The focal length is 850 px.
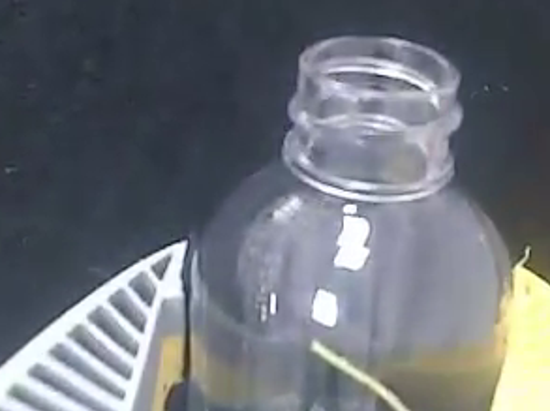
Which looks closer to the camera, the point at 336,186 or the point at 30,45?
the point at 336,186

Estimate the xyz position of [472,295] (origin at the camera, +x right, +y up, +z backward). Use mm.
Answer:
(25, -12, -109)

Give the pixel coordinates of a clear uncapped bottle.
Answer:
(359, 273)

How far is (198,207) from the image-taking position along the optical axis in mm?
213

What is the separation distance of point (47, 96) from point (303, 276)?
0.417ft

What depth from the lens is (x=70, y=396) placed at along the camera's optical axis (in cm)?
10.0

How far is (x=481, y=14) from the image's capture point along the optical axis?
0.806ft

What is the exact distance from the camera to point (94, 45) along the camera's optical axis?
0.221 m

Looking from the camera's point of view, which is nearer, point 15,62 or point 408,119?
point 408,119

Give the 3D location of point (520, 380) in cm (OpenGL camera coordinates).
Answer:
(3.0, -2.1, -10.4)

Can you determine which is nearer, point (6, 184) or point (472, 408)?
point (472, 408)

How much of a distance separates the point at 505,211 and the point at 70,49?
0.122 meters

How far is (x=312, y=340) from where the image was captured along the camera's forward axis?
0.107 m

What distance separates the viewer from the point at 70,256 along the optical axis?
204mm

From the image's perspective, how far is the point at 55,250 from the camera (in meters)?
0.204

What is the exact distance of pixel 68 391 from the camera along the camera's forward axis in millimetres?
101

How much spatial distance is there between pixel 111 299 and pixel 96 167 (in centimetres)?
10.0

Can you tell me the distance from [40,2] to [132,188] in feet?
0.185
